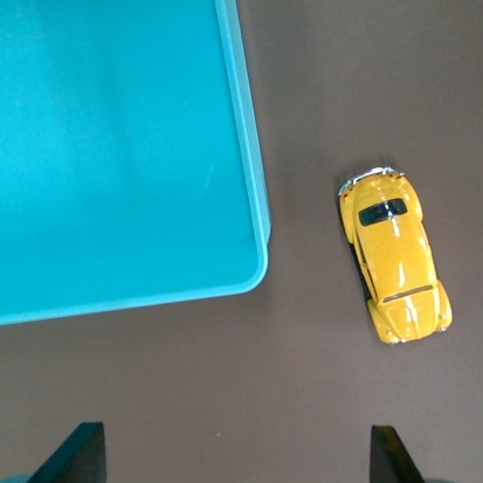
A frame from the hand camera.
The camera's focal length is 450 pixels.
(1) Moving sideways, through which edge could the yellow beetle car leave the frame only after the longer trip: left or right?
Solution: left
(2) For someone behind the camera facing the same way, is the yellow beetle car on their right-hand side?
Solution: yes
(3) If the image were rotated by two quarter turns, would the cyan plastic bin located at (80, 174) sit on the right or left?
Solution: right
